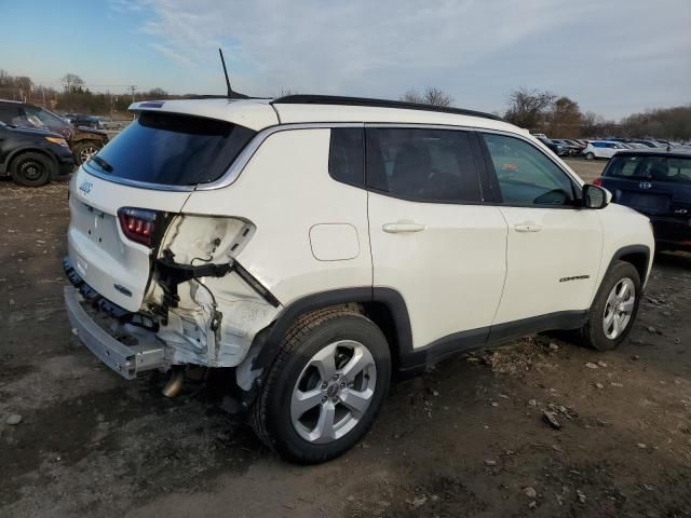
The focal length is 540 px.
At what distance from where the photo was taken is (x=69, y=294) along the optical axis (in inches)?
128

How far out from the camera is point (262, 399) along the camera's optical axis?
262 centimetres

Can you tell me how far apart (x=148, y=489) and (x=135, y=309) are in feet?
2.93

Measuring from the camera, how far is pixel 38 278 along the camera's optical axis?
5656 millimetres

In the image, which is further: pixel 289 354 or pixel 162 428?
pixel 162 428

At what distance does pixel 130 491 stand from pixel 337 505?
1.01 metres

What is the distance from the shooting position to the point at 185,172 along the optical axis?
8.46 ft

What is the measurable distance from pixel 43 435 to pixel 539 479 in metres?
2.73

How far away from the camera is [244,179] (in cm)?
252

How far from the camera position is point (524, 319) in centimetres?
374

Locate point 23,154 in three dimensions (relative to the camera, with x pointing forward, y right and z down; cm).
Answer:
(1139, -678, -219)

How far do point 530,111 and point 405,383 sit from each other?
7453 cm

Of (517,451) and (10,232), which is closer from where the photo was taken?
(517,451)

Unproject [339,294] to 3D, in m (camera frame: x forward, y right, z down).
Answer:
(2.70, -0.03, 0.17)

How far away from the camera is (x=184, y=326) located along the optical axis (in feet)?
8.35

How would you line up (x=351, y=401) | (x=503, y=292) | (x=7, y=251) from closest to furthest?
1. (x=351, y=401)
2. (x=503, y=292)
3. (x=7, y=251)

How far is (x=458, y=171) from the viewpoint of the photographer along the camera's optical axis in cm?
335

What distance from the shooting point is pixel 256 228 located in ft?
8.13

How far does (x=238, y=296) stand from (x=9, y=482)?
1483 millimetres

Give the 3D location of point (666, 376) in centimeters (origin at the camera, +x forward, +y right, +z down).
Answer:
(422, 250, 91)

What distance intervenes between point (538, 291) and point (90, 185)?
291 cm

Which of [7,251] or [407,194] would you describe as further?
[7,251]

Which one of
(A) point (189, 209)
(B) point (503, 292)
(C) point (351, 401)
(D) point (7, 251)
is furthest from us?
(D) point (7, 251)
